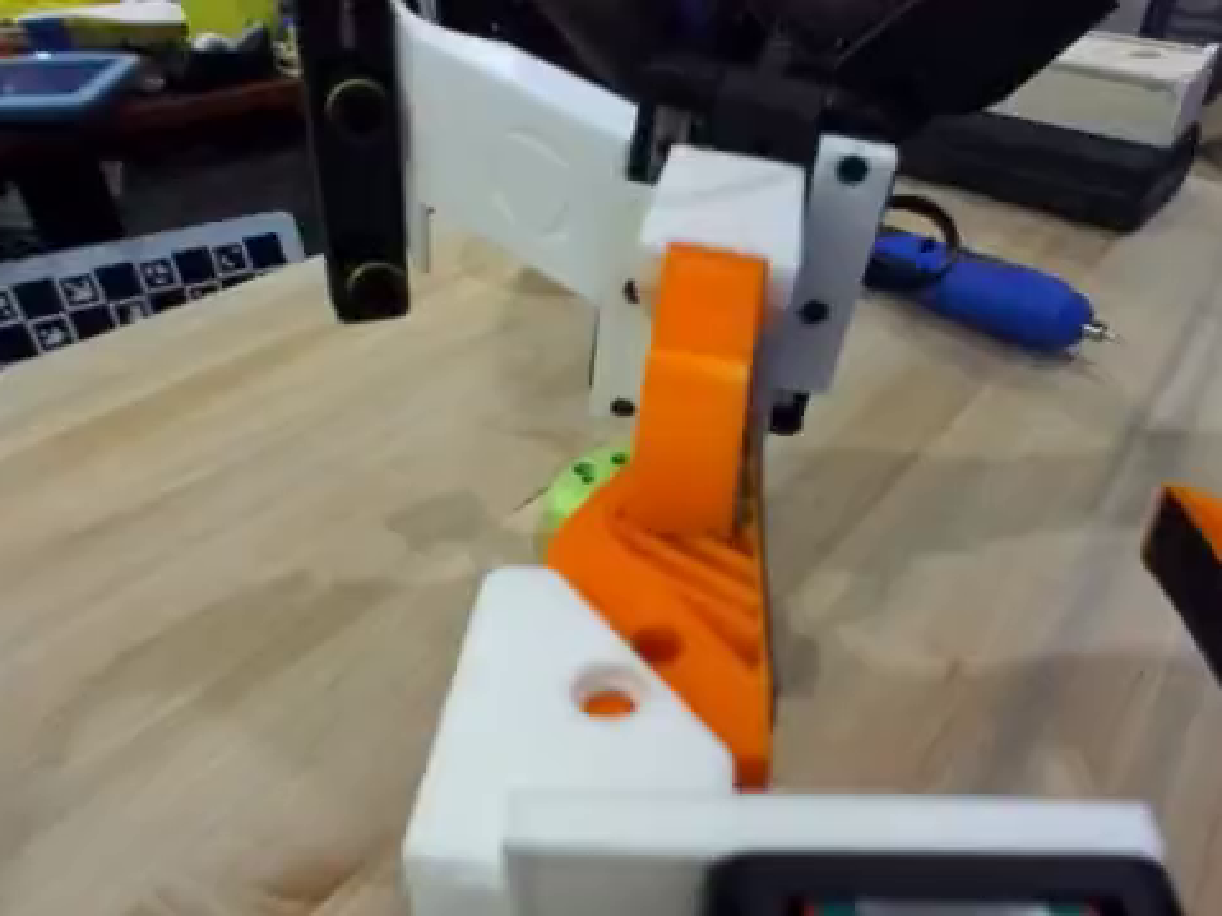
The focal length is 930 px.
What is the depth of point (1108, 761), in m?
0.34
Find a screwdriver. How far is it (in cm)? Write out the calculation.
Pixel: (1001, 299)
Opposite edges: (982, 329), (1003, 261)
Span in pixels = √((1003 - 982)² + (329 - 261)²) = 71 px
Physical span ≈ 4.4 cm
Distance from the camera = focal length × physical span / span in pixels = 930 × 4.4 / 71 = 57.6 cm
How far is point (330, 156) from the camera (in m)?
0.29
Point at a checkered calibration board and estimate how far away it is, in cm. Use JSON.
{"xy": [3, 312], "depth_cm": 129.2}
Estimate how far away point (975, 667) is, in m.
0.38
